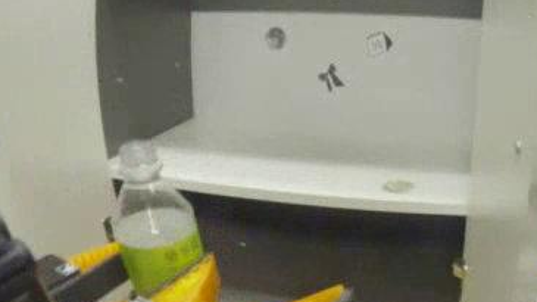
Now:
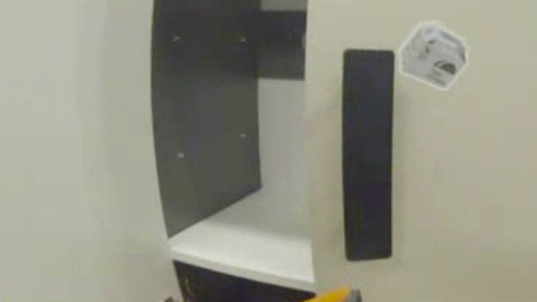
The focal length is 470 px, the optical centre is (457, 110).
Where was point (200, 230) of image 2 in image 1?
[137, 150]
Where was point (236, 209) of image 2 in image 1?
[170, 134]
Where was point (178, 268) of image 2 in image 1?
[117, 187]
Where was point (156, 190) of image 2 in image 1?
[98, 115]
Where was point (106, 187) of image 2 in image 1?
[55, 107]
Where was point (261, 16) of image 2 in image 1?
out of view
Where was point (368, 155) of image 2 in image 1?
moved
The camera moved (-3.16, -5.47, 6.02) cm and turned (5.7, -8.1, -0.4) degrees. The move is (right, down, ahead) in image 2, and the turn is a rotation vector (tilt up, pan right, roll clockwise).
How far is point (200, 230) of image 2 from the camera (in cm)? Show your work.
Match in image 1: (137, 150)
Lens distortion: too large to triangulate
Depth by eye ≈ 51.9 cm
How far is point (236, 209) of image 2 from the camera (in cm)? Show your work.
Match in image 1: (170, 134)
Lens distortion: too large to triangulate
Depth by eye ≈ 60.7 cm
